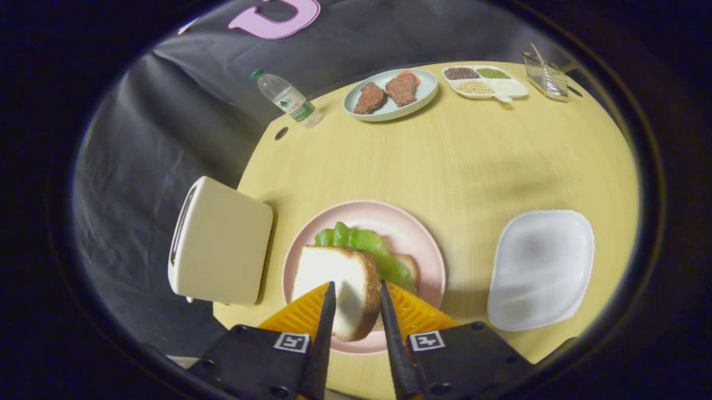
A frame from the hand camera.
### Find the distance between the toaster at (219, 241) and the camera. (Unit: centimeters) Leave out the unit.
23.4

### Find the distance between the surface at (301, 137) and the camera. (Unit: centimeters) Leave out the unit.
45.9

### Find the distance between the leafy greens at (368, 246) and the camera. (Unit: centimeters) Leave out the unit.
19.8

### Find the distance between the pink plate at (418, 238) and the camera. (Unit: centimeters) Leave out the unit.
19.5

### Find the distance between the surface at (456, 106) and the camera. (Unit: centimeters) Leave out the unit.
26.6

